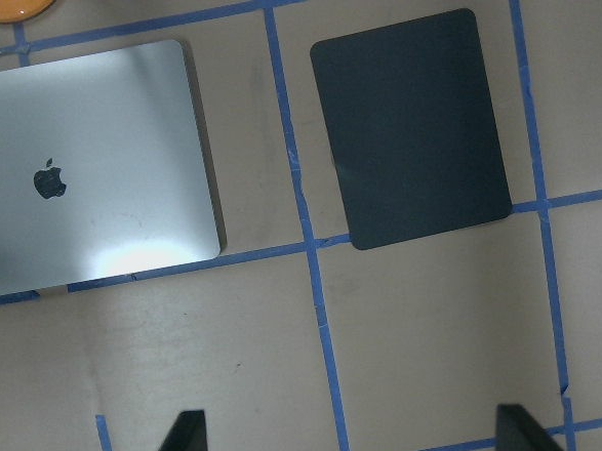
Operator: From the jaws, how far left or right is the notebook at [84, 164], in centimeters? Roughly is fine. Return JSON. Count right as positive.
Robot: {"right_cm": -24}
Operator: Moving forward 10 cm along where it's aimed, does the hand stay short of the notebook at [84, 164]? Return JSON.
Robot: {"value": true}
